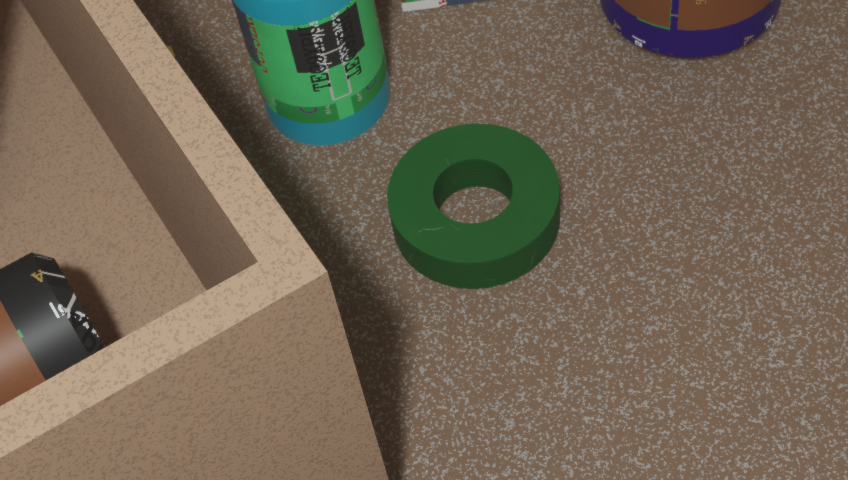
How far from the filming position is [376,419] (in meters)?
0.516

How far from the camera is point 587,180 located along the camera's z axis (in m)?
0.568

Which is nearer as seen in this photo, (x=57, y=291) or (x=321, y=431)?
(x=321, y=431)

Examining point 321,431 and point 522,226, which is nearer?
point 321,431

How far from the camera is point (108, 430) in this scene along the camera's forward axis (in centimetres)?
34.6

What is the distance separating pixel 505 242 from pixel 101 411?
0.745 feet

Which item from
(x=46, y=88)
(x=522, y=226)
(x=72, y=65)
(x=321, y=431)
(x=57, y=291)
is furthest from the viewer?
(x=46, y=88)

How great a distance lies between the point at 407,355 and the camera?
530mm

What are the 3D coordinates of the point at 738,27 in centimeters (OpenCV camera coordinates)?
(13.4, -9.0, 58.1)

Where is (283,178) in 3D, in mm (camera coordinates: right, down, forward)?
(-60, -26, 585)

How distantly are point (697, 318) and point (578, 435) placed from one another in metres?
0.068

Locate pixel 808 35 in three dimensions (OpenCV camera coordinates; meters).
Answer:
(0.169, -0.090, 0.600)

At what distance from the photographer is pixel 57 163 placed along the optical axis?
599mm

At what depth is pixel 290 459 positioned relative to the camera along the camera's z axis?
0.408 m

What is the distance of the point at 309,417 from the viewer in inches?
15.62

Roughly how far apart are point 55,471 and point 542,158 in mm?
267

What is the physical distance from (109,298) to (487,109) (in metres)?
0.179

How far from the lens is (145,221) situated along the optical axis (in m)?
0.576

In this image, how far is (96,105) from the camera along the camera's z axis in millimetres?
571

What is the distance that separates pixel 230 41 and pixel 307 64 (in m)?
0.097

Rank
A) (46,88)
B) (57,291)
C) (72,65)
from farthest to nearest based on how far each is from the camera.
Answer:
(46,88) > (72,65) > (57,291)

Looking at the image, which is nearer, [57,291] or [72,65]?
[57,291]

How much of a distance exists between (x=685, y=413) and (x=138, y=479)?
21.9 cm
